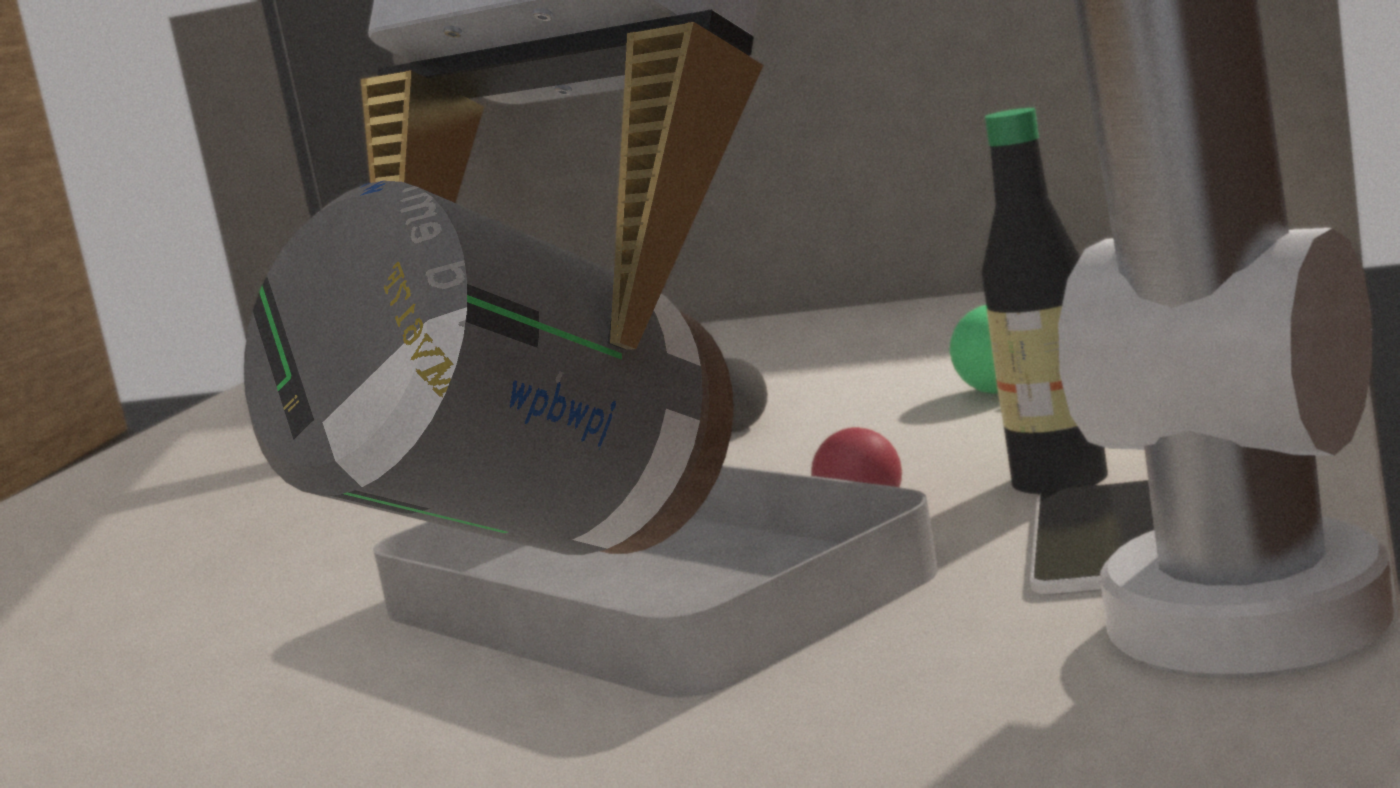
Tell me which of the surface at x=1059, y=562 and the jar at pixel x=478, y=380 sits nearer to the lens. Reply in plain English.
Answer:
The jar at pixel x=478, y=380 sits closer.
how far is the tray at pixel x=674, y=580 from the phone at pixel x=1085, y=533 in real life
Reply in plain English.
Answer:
Approximately 23.9 cm.
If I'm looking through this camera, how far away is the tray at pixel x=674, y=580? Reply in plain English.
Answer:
106.8 cm.
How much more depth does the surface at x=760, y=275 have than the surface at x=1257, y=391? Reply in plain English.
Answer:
I'd say 103.0 cm.
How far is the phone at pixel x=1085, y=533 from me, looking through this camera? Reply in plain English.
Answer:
About 100.6 cm from the camera.
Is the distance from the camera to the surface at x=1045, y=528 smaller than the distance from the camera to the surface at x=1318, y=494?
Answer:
no
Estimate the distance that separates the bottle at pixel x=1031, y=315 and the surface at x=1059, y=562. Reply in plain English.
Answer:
It comes to 17.9 cm.
